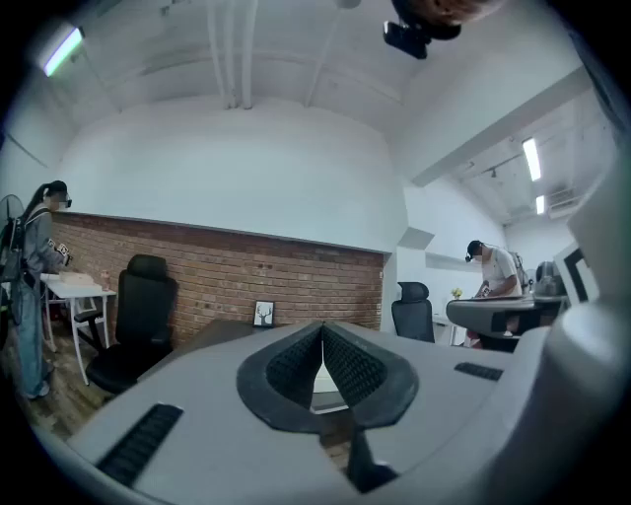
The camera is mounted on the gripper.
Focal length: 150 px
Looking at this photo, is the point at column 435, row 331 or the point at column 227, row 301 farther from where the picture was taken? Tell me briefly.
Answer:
Probably the point at column 435, row 331.
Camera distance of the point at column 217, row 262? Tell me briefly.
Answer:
Depth: 100.7 cm.
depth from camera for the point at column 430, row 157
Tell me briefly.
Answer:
Around 101.6 cm.
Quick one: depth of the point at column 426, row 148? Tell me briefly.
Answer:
104.8 cm.
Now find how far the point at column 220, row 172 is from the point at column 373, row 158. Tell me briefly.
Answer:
Best guess: 149.4 cm.
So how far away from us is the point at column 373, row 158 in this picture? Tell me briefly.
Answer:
It's roughly 141.5 cm from the lens.
